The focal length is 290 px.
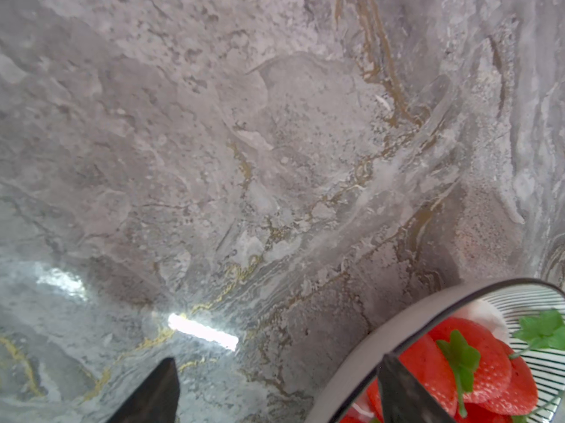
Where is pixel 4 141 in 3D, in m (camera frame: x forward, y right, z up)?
(0.079, -0.077, 0.018)

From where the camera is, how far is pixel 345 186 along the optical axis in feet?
0.417

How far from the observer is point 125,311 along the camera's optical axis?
106 millimetres

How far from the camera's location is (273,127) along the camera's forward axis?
0.107 meters

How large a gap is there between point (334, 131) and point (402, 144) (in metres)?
0.037

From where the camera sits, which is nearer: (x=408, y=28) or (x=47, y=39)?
(x=47, y=39)

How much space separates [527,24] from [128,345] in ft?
0.743

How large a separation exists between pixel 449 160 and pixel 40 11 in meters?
0.168

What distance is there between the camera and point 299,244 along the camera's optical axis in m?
0.127

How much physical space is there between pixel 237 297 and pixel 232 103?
73 millimetres

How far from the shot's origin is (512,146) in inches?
6.46

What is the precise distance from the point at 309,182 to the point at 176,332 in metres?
0.078

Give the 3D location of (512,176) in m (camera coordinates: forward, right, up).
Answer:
(0.172, 0.137, 0.020)

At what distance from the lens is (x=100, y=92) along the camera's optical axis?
8.4cm

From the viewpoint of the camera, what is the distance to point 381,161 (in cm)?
13.1

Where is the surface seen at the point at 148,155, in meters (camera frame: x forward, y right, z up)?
(0.094, -0.044, 0.017)

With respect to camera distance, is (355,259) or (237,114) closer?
(237,114)

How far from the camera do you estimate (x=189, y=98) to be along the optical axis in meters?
0.093

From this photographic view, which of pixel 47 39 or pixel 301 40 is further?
pixel 301 40

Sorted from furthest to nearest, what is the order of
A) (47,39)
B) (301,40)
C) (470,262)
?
1. (470,262)
2. (301,40)
3. (47,39)

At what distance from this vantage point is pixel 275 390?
0.147 m

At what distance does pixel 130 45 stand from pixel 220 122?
3.3 cm

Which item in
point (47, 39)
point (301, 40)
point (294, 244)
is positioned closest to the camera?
point (47, 39)
